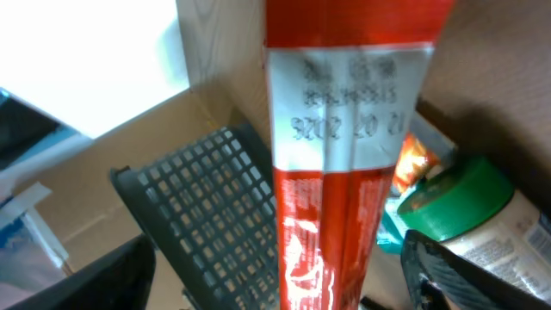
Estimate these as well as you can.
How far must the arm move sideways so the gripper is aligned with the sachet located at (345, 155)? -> 1.9 centimeters to the right
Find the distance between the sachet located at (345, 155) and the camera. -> around 7.1 centimeters
